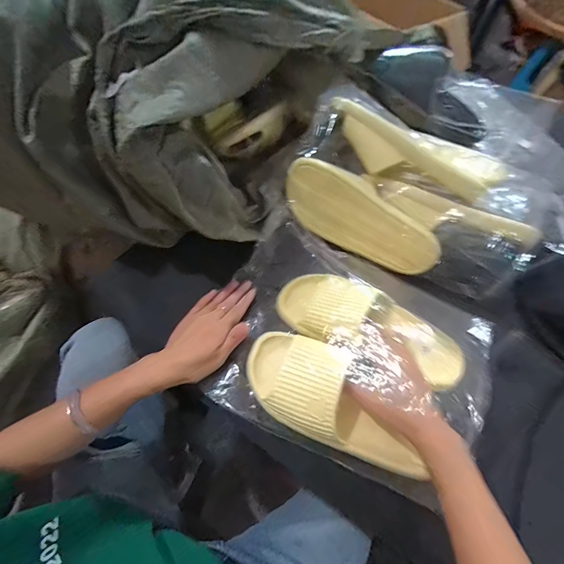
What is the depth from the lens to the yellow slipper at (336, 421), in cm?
35.4
